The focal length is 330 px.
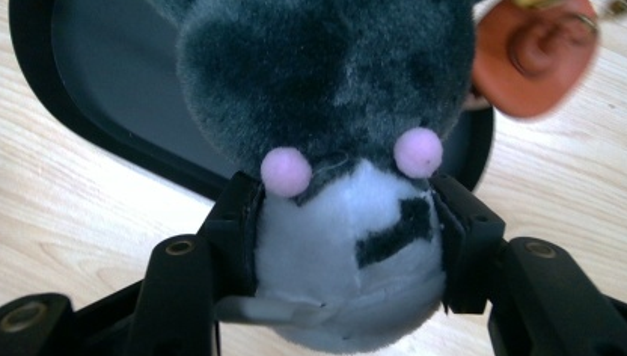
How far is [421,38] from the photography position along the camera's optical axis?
0.066 metres

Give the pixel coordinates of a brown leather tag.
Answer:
(531, 55)

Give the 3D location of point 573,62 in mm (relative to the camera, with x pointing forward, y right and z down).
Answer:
(103, 82, -36)

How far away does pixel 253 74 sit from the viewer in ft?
0.223

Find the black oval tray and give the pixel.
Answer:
(86,97)

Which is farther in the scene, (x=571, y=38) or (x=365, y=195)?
(x=571, y=38)

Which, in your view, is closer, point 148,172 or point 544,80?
point 544,80

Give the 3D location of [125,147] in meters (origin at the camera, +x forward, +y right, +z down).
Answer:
(0.219, -0.127, -0.021)

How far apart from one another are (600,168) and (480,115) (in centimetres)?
9.5

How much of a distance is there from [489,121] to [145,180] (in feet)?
0.739

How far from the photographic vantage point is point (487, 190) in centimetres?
22.0

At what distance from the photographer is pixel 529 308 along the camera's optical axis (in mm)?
58

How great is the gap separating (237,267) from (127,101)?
19.4 centimetres

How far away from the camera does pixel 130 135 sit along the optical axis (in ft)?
0.731

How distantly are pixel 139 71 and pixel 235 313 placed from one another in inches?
8.02

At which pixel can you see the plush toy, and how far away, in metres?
(348,217), 0.071 metres

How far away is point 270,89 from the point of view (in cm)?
6.8

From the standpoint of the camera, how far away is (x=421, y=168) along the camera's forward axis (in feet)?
0.230

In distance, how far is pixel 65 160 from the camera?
0.228 meters

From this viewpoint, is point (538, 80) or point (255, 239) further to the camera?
point (538, 80)
